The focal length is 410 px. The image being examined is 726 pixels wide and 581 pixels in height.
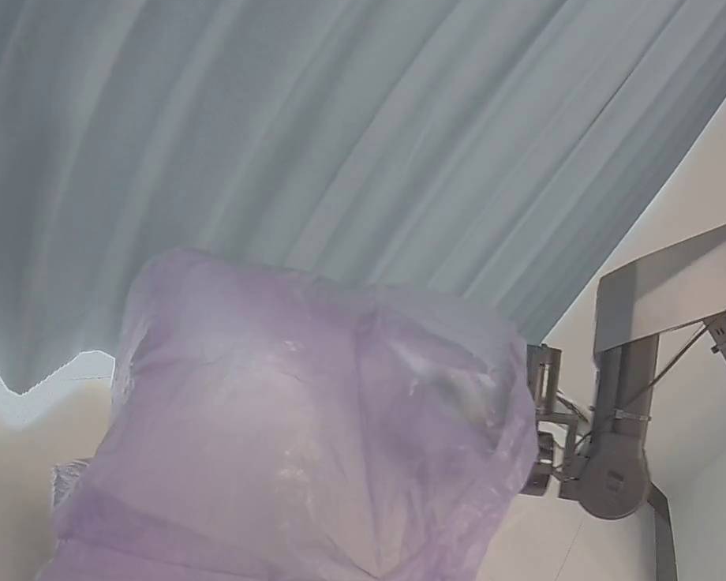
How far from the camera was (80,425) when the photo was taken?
21.38 inches

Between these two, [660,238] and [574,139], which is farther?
[660,238]

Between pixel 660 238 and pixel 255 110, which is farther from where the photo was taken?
pixel 660 238

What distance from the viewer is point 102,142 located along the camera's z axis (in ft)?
1.480

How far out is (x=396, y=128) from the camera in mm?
701

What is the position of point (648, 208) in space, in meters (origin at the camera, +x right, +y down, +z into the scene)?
(1.333, -0.463, 1.734)

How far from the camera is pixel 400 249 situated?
962 mm

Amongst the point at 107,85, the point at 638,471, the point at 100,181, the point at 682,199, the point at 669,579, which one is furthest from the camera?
the point at 682,199

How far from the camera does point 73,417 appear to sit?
0.549 m

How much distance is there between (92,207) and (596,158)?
1280 mm

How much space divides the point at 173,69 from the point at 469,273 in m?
0.888

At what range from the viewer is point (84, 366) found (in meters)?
0.640

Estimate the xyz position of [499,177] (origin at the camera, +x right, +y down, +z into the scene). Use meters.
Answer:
(0.326, -0.287, 0.990)

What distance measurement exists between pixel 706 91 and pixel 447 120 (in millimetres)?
1420

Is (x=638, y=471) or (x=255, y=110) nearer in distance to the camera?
(x=638, y=471)

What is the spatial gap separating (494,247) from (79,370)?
3.397 ft

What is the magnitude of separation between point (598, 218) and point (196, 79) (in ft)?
4.738

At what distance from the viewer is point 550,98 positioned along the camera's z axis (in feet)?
2.989

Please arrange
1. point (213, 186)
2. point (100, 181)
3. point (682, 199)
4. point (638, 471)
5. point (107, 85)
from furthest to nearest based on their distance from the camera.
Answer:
point (682, 199) → point (213, 186) → point (100, 181) → point (107, 85) → point (638, 471)

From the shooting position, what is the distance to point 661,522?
4.131 ft

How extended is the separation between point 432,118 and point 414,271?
373 millimetres

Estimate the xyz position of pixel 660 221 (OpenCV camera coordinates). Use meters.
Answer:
(1.379, -0.404, 1.692)

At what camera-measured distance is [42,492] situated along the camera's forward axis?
16.29 inches
